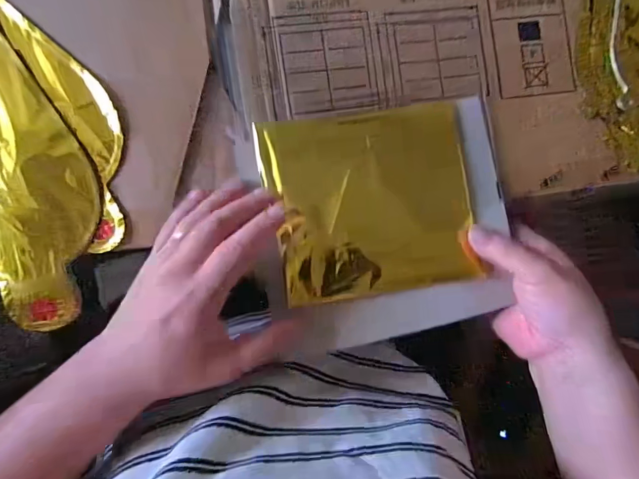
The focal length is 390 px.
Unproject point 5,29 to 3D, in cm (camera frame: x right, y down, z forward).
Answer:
(-21.8, -14.6, 27.3)

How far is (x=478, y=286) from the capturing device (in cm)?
29.5

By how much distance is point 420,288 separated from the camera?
0.994 ft

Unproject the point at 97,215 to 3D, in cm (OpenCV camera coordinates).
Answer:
(-15.5, -1.7, 27.5)

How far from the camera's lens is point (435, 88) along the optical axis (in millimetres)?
308

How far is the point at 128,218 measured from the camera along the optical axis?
278mm

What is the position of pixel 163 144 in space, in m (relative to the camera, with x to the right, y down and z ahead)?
(-0.111, -0.068, 0.281)

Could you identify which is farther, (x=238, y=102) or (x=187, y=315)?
(x=238, y=102)

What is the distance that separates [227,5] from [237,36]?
0.024m

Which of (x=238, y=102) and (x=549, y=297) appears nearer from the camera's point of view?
(x=549, y=297)

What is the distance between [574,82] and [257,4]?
259mm

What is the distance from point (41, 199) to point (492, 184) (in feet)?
1.070

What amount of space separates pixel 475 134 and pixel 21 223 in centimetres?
33.2

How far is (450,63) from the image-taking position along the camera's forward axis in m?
0.311

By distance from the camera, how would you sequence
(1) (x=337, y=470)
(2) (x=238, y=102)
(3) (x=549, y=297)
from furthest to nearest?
1. (2) (x=238, y=102)
2. (3) (x=549, y=297)
3. (1) (x=337, y=470)

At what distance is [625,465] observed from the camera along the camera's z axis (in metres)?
0.254

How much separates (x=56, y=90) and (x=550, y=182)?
37.5cm

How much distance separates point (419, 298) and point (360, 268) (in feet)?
0.168

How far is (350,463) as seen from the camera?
0.737 feet

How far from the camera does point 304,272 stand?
28.7cm

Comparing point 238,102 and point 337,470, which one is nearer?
point 337,470

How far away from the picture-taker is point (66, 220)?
271 mm

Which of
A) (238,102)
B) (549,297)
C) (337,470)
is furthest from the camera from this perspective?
(238,102)
